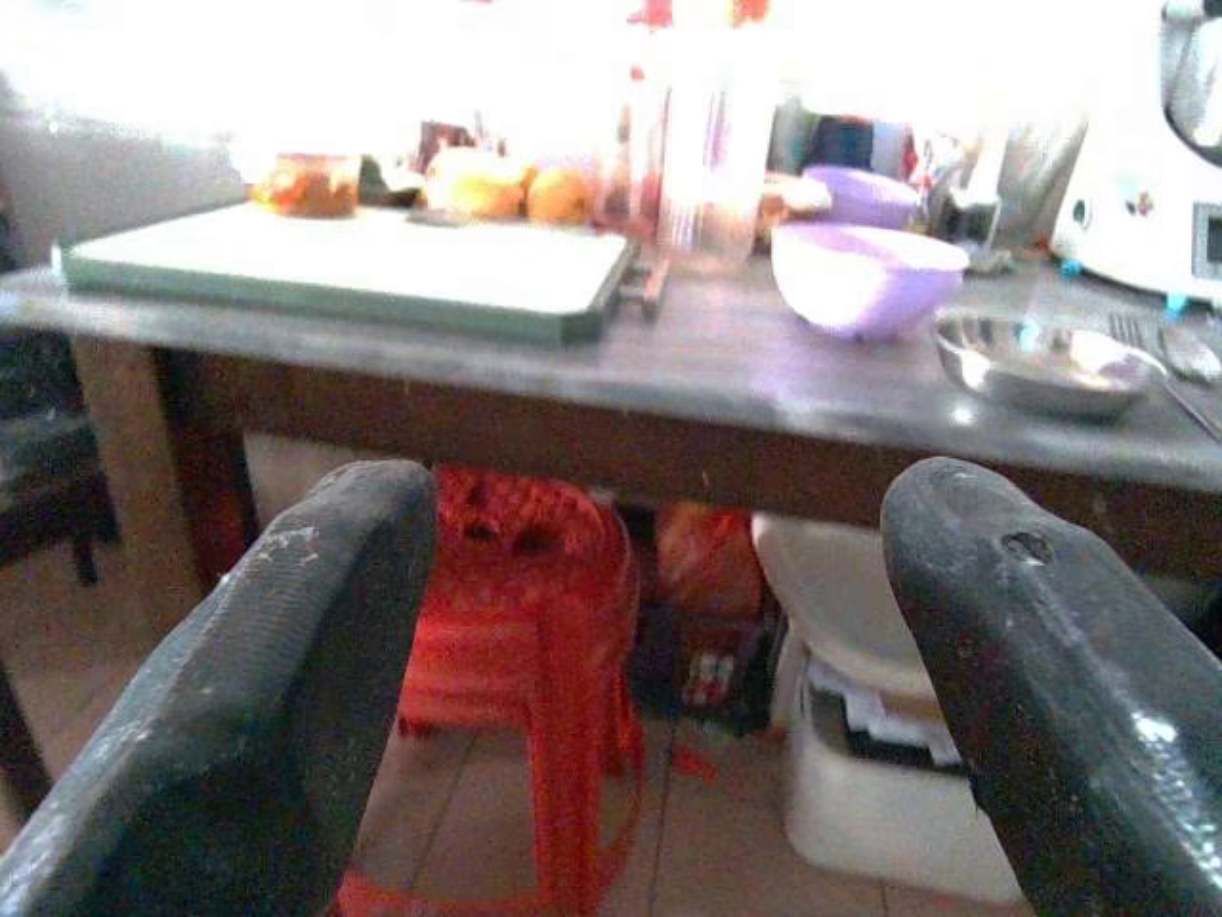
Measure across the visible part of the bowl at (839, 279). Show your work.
Real size ~ 11.6 cm
Endpoints: (774, 273), (953, 291)
Size in the image = sqrt((953 - 774)**2 + (291 - 273)**2) = 180 px
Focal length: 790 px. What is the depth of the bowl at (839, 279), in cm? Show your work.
Distance = focal length * real size / size in the image = 790 * 11.6 / 180 = 50.9 cm
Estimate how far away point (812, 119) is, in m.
0.937
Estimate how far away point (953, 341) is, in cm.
48.5
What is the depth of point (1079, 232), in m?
0.786
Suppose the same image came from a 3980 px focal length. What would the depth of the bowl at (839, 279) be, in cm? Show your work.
Distance = focal length * real size / size in the image = 3980 * 11.6 / 180 = 256.5 cm
